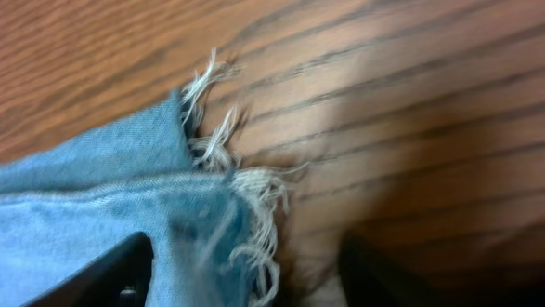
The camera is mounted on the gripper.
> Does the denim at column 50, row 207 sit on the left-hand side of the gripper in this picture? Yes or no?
Yes.
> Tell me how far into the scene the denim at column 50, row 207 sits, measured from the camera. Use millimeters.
About 140mm.
